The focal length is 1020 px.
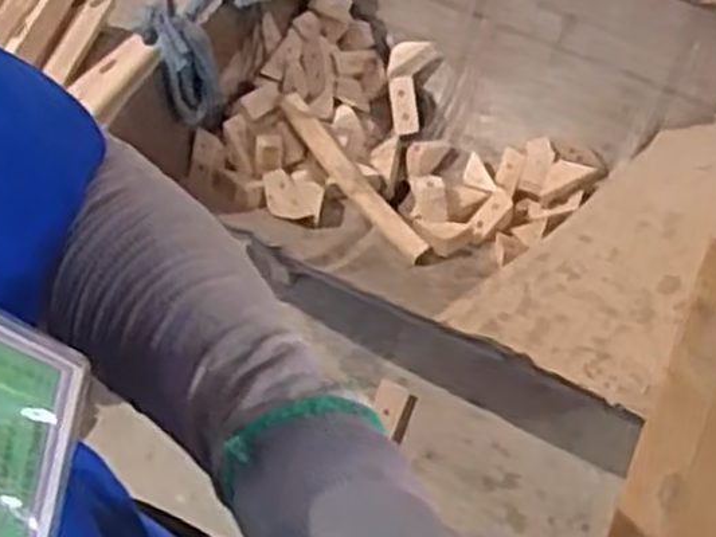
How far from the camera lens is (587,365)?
1.060 metres

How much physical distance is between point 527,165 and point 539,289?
0.917 feet

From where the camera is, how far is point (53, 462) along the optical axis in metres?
0.255

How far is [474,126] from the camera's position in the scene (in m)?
1.470

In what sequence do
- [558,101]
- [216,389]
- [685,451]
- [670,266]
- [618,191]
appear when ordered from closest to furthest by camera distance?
[216,389]
[685,451]
[670,266]
[618,191]
[558,101]

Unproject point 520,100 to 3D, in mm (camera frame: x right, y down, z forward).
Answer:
(237, -246, 1487)

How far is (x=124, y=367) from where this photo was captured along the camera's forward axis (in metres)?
0.346

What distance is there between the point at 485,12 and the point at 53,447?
1.308 meters

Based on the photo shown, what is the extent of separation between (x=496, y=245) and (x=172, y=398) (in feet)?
3.614

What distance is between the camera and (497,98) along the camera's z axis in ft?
4.920

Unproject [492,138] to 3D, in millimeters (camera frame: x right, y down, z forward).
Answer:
(192, -186, 1461)

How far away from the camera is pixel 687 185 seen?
1.223 metres

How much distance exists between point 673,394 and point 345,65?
3.331 ft

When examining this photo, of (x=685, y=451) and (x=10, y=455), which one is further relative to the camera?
(x=685, y=451)

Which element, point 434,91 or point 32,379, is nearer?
point 32,379

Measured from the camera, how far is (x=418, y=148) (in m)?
1.488

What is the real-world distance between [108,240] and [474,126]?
1155 millimetres

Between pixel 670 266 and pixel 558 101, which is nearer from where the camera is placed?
pixel 670 266

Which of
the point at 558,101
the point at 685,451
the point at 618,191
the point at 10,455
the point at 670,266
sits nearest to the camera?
the point at 10,455

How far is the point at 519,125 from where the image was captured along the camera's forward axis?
57.65 inches

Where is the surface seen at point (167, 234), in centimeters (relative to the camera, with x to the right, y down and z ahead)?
(-6.8, -1.2, 36.4)

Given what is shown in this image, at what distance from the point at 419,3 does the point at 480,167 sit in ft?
0.881

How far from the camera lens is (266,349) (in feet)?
1.027
